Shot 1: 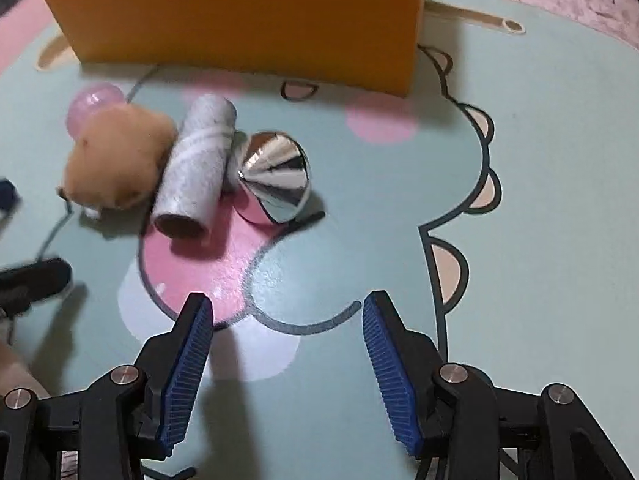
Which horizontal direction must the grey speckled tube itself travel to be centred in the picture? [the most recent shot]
right
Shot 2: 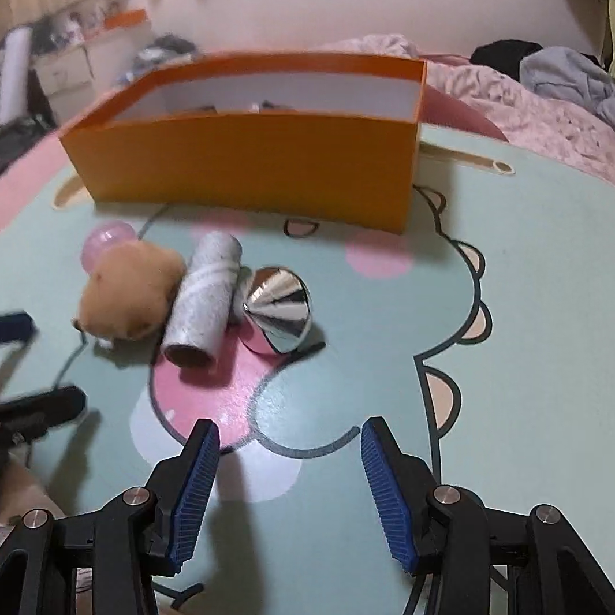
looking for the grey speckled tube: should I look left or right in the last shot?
left
